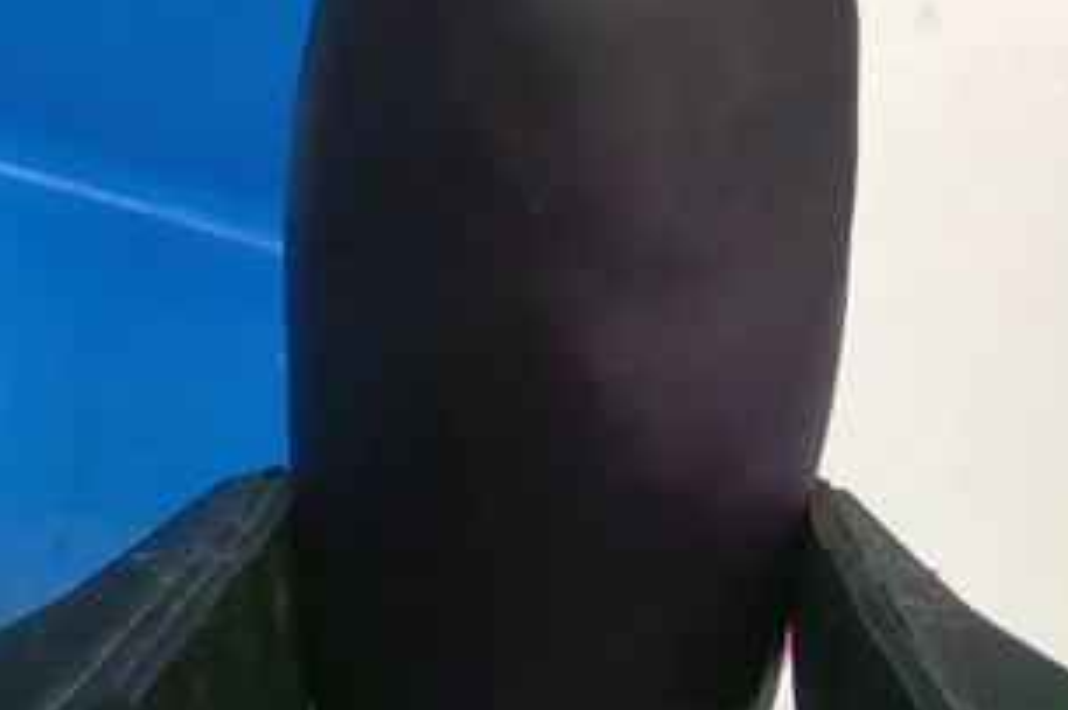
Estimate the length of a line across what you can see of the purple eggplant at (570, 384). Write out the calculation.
Real size ≈ 4.5 cm
Edge pixels: (288, 384), (831, 384)
Apparent size = 831 - 288 = 543 px
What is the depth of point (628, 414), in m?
0.12
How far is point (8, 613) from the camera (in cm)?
36.2
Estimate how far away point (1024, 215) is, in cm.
57.2
